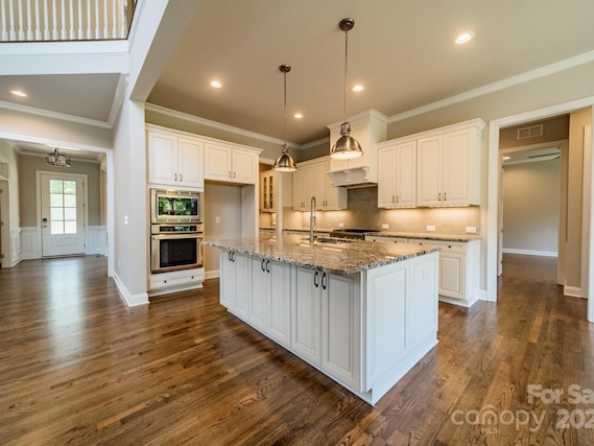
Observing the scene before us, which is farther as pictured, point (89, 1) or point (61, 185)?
point (61, 185)

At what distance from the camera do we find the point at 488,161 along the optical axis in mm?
3589

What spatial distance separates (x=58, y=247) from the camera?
7.48 metres

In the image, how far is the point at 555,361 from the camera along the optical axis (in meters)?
2.08

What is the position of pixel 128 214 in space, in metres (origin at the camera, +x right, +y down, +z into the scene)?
(-2.32, -0.12, 3.59)

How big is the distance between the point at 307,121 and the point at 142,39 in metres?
2.93

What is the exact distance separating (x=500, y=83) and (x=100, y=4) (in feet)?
17.6

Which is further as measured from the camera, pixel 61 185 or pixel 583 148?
pixel 61 185

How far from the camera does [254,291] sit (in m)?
2.69

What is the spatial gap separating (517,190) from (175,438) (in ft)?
34.0

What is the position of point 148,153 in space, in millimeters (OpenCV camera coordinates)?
(-2152, -1018, 3770)

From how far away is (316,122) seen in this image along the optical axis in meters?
4.95

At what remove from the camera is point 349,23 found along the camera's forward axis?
7.70 ft

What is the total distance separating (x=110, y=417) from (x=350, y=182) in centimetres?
438

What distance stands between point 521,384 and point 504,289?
297 cm

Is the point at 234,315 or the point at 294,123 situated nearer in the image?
the point at 234,315

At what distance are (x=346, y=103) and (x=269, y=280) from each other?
317 centimetres

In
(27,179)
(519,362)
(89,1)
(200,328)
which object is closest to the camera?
(519,362)

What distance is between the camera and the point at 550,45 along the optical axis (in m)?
2.68

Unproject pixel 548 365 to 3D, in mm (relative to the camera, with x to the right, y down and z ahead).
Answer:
(2046, 1153, 2038)

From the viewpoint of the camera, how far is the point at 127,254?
3.70 m

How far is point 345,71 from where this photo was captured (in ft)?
10.4

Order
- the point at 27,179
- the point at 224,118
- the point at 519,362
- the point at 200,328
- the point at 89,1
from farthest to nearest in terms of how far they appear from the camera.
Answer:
the point at 27,179, the point at 224,118, the point at 89,1, the point at 200,328, the point at 519,362
